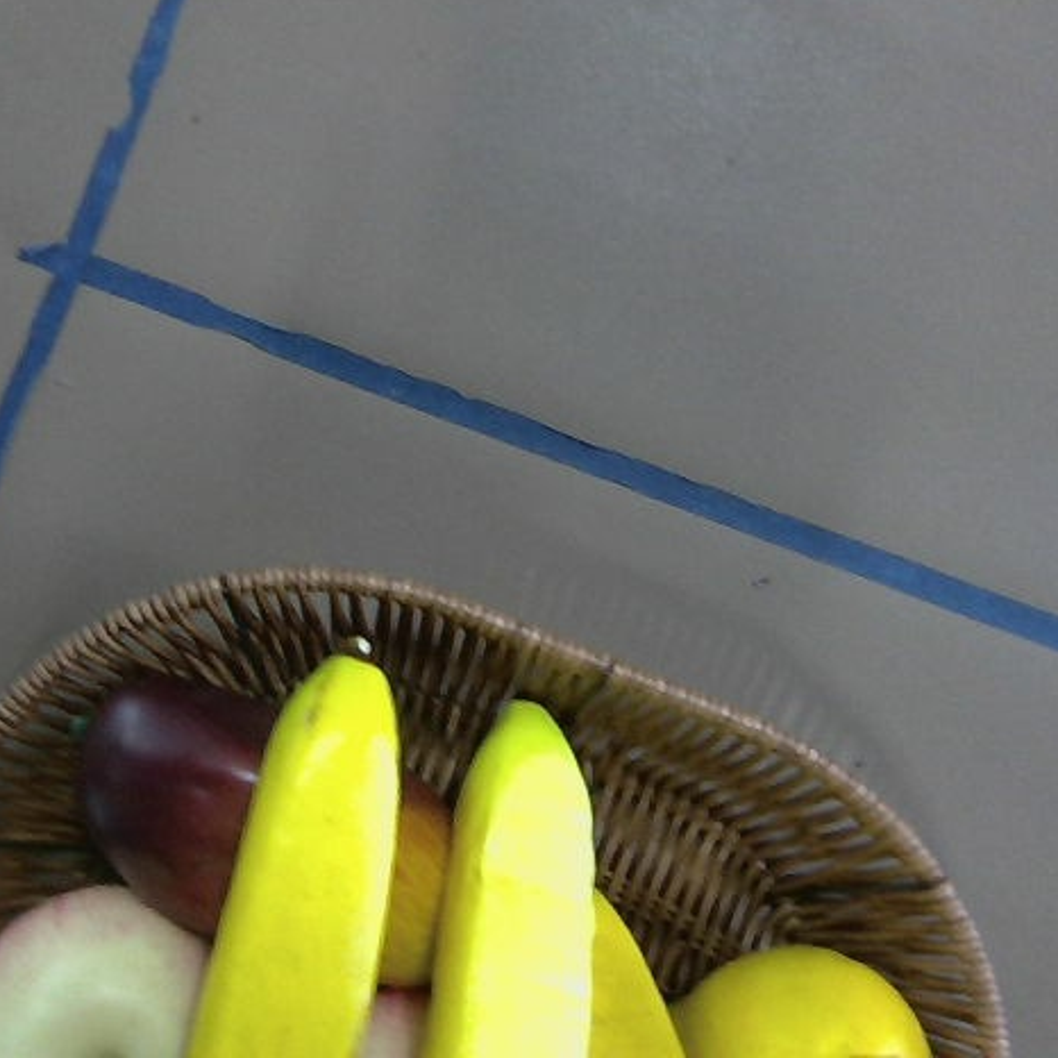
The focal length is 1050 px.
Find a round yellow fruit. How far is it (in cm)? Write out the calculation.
Location: (793, 1000)
Endpoints: (682, 1001), (904, 1001)
Size in pixels = 904 - 682 = 222 px
Physical size: about 5.8 cm
Depth = focal length * physical size / size in pixels = 1050 * 5.8 / 222 = 27.4 cm
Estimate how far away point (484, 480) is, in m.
0.333
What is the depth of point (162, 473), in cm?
33.7
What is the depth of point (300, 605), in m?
0.298
